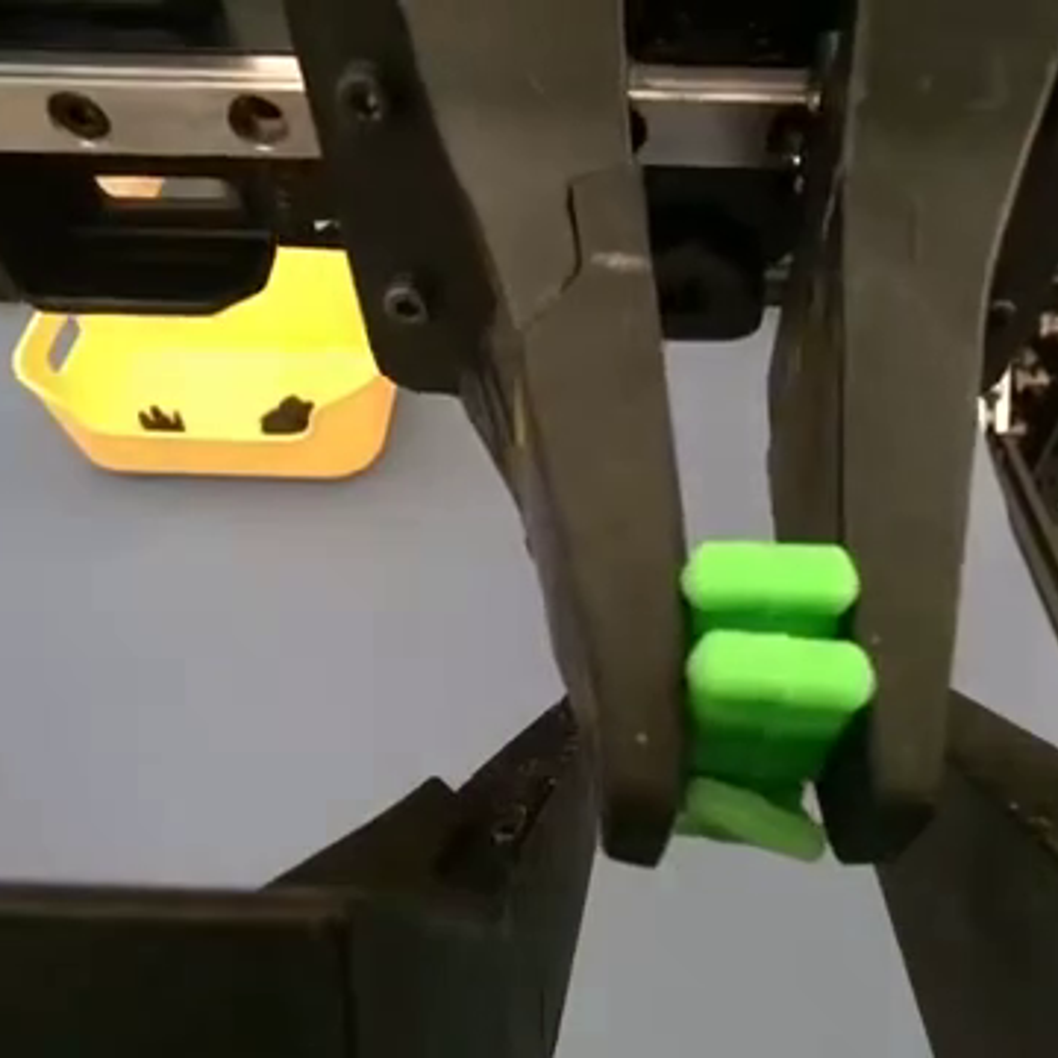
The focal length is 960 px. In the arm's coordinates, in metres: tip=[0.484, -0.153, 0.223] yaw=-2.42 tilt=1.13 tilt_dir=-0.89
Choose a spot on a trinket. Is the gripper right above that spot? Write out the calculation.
Trinket: at (771, 692)
Where the gripper would land: (704, 705)
Gap right in the picture ~ -0.004 m
Gap up in the picture ~ -0.027 m
Picture right, in the arm's axes = (cos(yaw), sin(yaw)) = (cos(-2.42), sin(-2.42)) = (-0.751, -0.661)
Picture up, in the arm's axes = (-sin(yaw), cos(yaw)) = (0.661, -0.751)
Move = gap right * picture right + gap up * picture up = -0.004 * (-0.751, -0.661) + (-0.027) * (0.661, -0.751) = (-0.015, 0.023) m
Target = tip + move = (0.484, -0.153) + (-0.015, 0.023) = (0.469, -0.130) m
Length of the move = sqrt((-0.015)**2 + 0.023**2) = 0.027 m
Lined up (within 0.02 m)? 0.027 >= 0.02, so no
